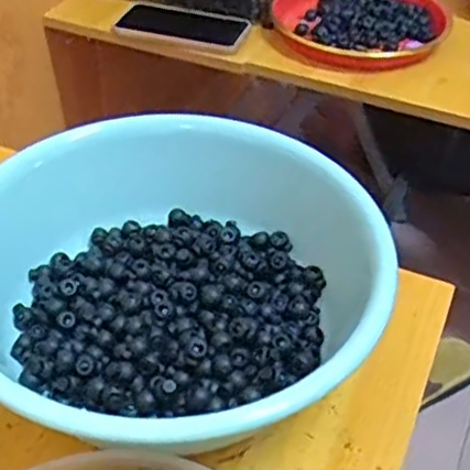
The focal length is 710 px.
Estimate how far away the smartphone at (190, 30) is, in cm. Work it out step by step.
Edges: (121, 16), (245, 38)
Actual size parallel to the image plane: about 16.0 cm
Apparent size = sqrt((245 - 121)^2 + (38 - 16)^2) = 126 px
Distance from the camera = focal length * actual size / apparent size = 710 * 16.0 / 126 = 90.2 cm
